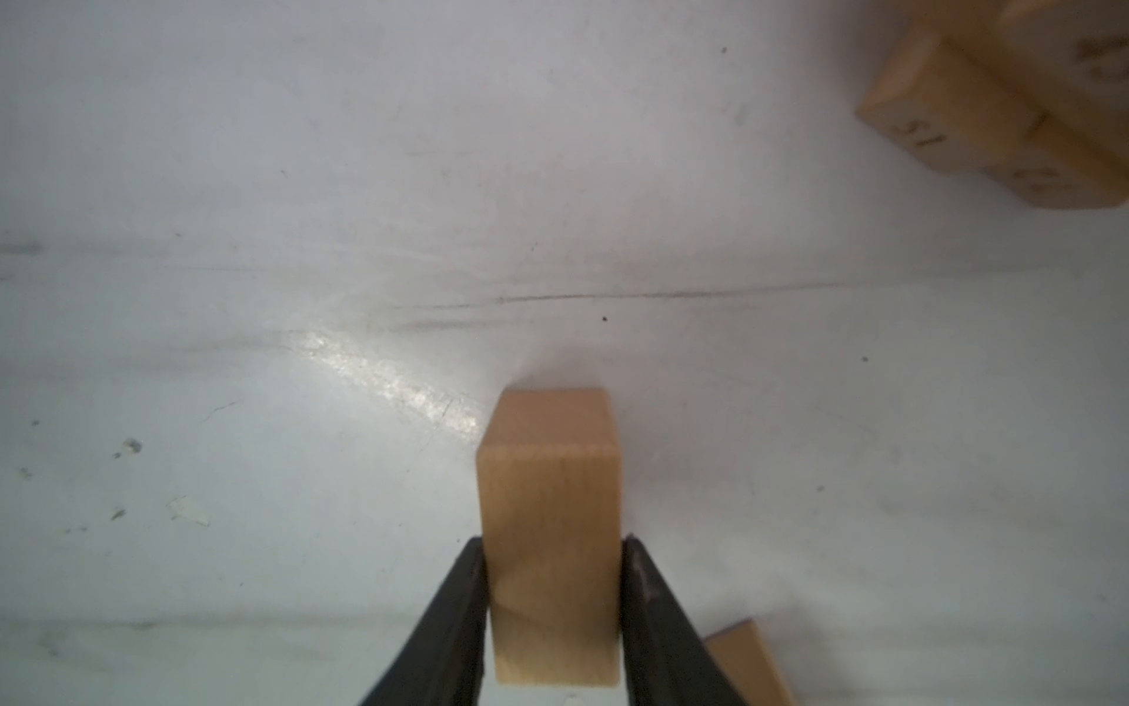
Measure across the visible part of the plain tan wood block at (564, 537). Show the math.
Physical size ≈ 2.8 cm
Opposite edges: (483, 538), (620, 537)
Apparent size = √((620 − 483)² + (538 − 537)²) = 137 px
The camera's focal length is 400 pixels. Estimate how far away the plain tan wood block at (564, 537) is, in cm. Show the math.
Distance from the camera = focal length × physical size ÷ apparent size = 400 × 2.8 ÷ 137 = 8.2 cm
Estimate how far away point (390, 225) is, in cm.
9.8
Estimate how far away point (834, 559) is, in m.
0.116
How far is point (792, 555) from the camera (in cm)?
11.6
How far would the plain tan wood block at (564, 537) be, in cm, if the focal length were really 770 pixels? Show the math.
Distance from the camera = focal length × physical size ÷ apparent size = 770 × 2.8 ÷ 137 = 15.7 cm
